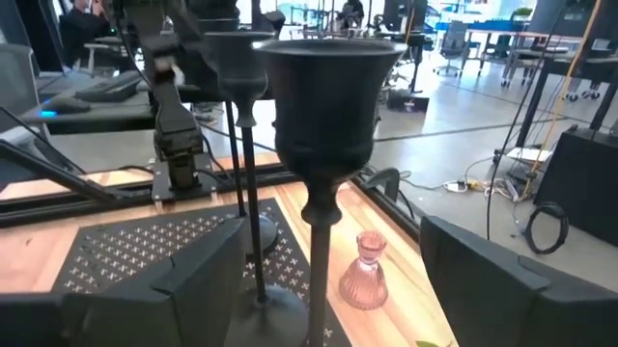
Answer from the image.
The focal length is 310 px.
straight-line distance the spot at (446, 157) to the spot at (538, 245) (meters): 1.36
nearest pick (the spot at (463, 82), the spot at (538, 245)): spot at (538, 245)
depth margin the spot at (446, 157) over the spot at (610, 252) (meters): 1.25
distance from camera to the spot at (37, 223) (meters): 0.56
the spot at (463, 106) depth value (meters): 4.59
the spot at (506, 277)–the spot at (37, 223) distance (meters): 0.73
